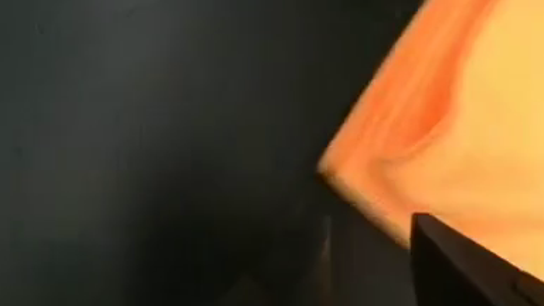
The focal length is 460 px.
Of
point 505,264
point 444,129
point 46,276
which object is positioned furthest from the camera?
point 444,129

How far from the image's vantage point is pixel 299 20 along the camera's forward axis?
0.531 ft

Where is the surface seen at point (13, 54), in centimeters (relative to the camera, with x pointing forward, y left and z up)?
(14.3, 7.4, 2.9)

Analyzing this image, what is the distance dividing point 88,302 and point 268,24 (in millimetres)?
103

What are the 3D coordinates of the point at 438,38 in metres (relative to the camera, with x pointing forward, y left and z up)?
(0.172, -0.065, 0.044)

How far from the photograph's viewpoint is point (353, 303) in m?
0.154

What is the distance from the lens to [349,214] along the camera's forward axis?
158 mm

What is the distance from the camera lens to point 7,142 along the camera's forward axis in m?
0.140

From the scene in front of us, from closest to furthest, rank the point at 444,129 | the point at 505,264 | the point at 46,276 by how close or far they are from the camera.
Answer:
the point at 505,264
the point at 46,276
the point at 444,129

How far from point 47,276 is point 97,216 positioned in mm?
21

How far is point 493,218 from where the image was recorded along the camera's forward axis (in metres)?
0.168

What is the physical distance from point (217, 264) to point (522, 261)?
117 millimetres

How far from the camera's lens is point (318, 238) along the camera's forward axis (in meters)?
0.090

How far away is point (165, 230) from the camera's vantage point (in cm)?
14.6

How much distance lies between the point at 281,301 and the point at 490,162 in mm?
136

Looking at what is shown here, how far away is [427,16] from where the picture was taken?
17.2cm

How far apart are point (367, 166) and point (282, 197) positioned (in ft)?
0.108

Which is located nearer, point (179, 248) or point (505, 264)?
point (505, 264)

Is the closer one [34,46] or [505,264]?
[505,264]

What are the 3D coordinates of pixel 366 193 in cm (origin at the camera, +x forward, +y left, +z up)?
(16.0, -3.4, -1.4)

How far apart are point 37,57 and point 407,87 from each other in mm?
121

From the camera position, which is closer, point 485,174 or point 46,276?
point 46,276

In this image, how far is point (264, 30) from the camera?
0.159 meters
